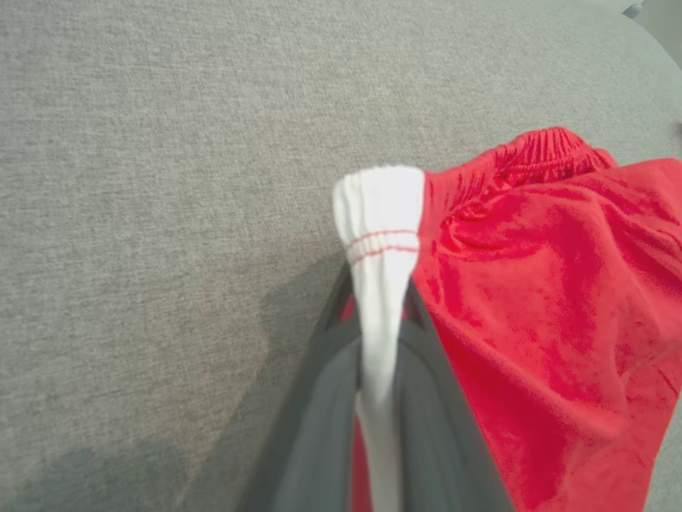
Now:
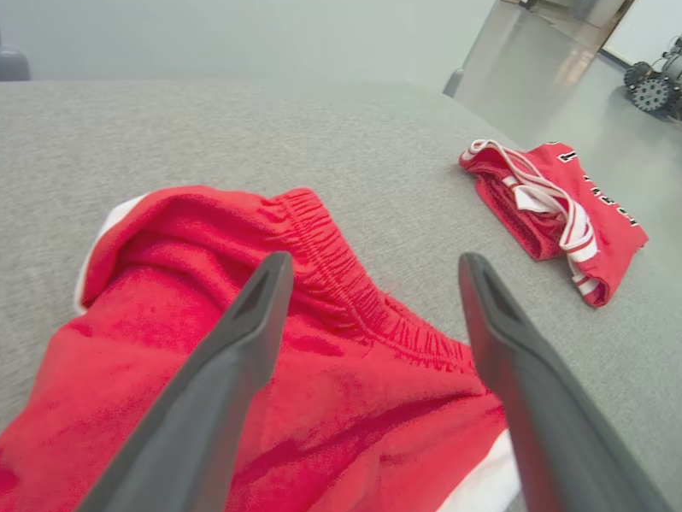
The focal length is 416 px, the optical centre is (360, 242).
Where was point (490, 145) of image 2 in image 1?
out of view
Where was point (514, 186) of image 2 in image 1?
out of view
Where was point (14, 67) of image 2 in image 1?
out of view
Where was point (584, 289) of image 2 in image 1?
out of view
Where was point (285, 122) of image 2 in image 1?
[552, 35]
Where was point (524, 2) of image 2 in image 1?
out of view
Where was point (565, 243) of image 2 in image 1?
out of view
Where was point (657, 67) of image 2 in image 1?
out of view
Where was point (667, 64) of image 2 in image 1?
out of view
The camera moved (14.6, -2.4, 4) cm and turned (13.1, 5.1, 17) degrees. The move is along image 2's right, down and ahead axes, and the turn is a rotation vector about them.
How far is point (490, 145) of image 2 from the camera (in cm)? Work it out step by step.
In image 1: out of view, so can't triangulate
Estimated depth ≈ 37.1 cm
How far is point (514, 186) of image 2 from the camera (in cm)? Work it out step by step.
In image 1: out of view, so can't triangulate
Estimated depth ≈ 36.1 cm
